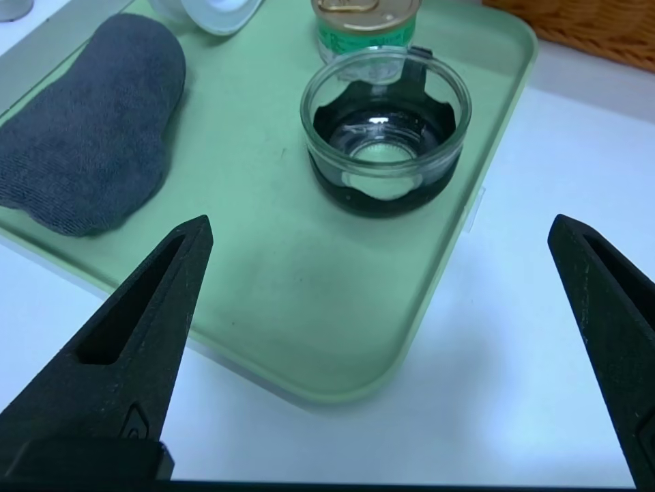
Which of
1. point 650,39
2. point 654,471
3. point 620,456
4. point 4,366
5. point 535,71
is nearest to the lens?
point 654,471

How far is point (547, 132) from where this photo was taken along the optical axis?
267 millimetres

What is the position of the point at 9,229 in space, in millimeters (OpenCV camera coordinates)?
(-172, -9, 244)

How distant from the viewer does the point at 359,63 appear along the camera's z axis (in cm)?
22.4

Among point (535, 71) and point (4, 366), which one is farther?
point (535, 71)

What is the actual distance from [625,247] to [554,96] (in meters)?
0.114

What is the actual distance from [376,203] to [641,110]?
0.638 ft

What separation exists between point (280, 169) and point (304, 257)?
0.198ft

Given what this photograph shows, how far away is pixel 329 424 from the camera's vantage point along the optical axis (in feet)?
0.619

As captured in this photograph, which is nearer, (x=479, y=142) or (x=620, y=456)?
(x=620, y=456)

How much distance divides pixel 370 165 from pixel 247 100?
137 millimetres

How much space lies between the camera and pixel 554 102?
0.917ft

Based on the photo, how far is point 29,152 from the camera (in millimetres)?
204

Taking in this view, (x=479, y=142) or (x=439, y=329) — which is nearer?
(x=439, y=329)

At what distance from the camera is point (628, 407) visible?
87 millimetres

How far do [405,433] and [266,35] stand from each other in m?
0.282

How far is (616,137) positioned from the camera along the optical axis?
0.864 ft

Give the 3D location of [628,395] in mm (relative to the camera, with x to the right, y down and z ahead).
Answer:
(61, 30, 87)

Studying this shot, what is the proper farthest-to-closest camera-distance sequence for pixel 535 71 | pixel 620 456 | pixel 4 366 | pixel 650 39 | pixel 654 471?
pixel 535 71
pixel 650 39
pixel 4 366
pixel 620 456
pixel 654 471

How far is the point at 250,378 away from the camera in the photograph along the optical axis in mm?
200

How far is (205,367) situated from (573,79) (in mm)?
287

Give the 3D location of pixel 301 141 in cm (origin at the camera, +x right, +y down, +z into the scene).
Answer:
(-1.6, -6.3, 27.1)

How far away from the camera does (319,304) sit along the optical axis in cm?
21.6
